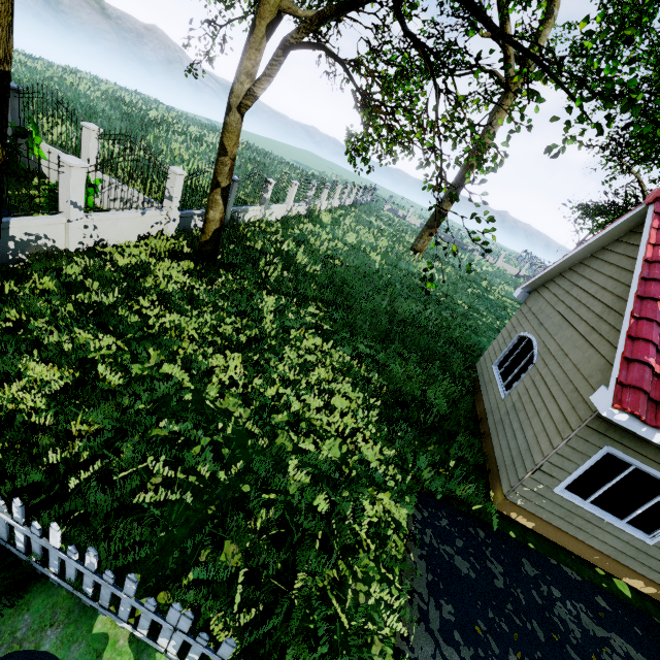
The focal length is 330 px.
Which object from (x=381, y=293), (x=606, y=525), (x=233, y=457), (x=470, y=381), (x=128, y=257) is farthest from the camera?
(x=381, y=293)

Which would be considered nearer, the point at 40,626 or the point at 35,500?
the point at 40,626

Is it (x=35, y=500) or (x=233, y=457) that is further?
(x=233, y=457)

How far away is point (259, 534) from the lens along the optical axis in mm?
4348

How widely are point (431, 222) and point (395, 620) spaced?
2401cm

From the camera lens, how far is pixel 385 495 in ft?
19.5

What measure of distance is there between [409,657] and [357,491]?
7.09ft

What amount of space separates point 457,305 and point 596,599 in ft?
48.7

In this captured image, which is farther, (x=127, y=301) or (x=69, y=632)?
(x=127, y=301)

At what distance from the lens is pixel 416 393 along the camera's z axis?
9.19 meters

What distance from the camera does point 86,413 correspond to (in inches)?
209

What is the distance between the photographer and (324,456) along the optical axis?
606 cm

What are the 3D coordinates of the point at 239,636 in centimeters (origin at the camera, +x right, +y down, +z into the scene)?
(-104, 353, 380)

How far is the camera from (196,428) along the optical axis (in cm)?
588

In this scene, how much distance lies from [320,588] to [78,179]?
9509 millimetres

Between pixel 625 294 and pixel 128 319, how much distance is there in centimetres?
1022

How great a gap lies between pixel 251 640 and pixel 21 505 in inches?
109

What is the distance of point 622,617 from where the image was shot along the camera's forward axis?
19.6 feet

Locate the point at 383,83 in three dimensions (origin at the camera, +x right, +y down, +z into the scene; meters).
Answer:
(1.48, -6.88, 9.20)

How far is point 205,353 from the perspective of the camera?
6953 mm

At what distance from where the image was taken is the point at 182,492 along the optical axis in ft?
15.0

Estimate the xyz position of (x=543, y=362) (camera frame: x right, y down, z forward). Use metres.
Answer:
(5.19, 0.79, 8.00)

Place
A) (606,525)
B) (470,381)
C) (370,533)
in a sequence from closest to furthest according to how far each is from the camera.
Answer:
(370,533), (606,525), (470,381)
